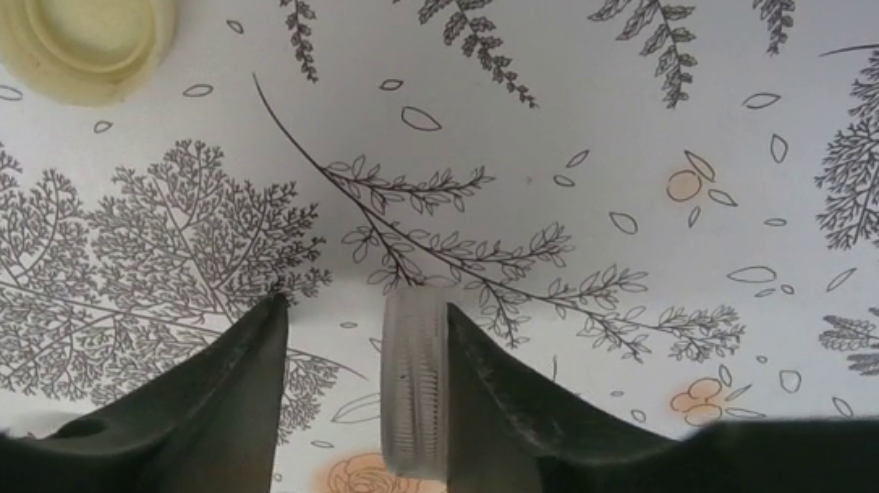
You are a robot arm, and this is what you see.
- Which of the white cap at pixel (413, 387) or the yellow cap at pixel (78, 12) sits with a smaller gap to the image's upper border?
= the yellow cap
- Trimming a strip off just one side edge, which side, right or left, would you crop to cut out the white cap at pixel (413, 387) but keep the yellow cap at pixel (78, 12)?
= right
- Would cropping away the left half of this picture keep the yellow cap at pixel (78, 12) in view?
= no
